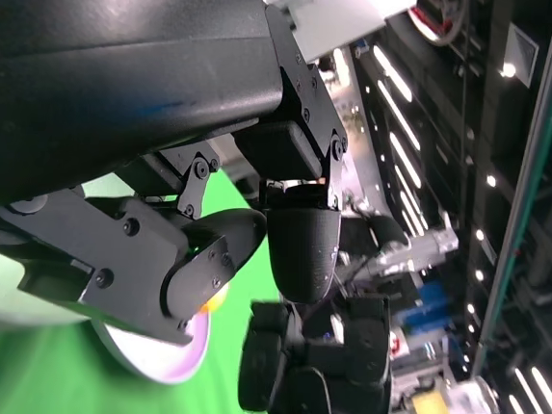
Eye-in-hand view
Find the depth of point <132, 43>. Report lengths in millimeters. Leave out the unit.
72
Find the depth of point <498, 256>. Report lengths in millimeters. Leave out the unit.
5170
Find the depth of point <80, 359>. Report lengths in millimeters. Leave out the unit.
284
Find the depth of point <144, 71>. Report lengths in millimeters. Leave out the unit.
74
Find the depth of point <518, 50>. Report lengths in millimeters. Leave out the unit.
3307
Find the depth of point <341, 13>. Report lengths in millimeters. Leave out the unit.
1336
